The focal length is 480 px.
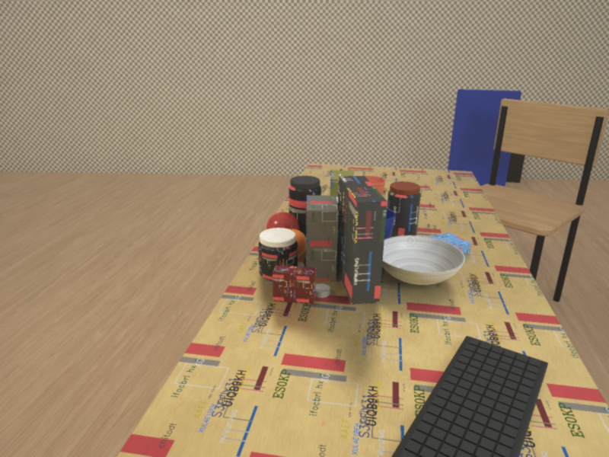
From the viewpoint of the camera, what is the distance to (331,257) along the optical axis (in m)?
1.005

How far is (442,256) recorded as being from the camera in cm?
108.5

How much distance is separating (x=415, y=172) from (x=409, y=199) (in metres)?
0.696

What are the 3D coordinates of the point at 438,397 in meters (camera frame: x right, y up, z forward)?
(0.191, -0.240, 0.674)

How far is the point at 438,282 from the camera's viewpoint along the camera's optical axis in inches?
38.86

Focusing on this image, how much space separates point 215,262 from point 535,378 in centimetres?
194.6

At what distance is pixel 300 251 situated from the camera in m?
1.104

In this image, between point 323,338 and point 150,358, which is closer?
point 323,338

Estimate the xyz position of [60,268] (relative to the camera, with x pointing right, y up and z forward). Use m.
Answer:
(-1.234, -0.202, 2.405)

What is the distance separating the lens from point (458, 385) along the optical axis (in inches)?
27.54

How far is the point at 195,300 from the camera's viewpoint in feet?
6.980

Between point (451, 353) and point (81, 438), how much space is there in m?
1.160

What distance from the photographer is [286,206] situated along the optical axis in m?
1.469

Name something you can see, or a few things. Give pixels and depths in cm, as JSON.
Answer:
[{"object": "cap", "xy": [322, 290], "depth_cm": 96.3}, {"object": "box", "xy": [360, 238], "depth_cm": 88.7}, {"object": "jar", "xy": [276, 250], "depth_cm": 99.1}]

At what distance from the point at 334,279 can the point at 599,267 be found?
205.6 centimetres

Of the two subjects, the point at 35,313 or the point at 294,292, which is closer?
the point at 294,292

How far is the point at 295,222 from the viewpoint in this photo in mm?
1188

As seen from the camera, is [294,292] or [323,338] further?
[294,292]
